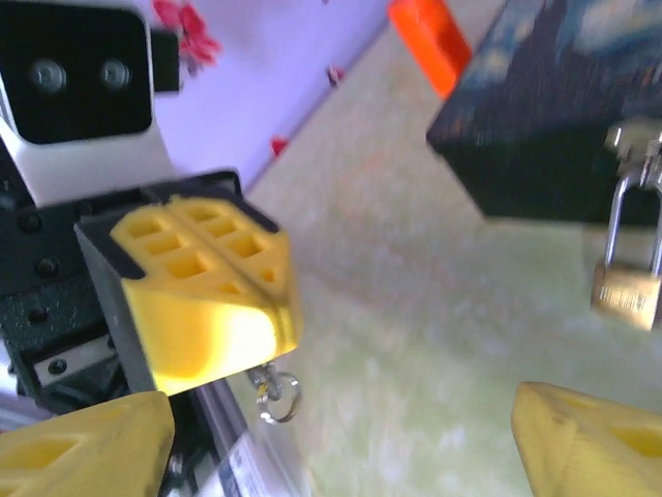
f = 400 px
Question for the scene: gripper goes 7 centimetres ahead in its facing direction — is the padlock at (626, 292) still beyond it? Yes
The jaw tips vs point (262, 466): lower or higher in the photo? Higher
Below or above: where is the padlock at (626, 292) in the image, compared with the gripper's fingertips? Above
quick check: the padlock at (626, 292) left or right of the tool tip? Right
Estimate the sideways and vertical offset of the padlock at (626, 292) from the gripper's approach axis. Right 14.2 centimetres, down 2.9 centimetres
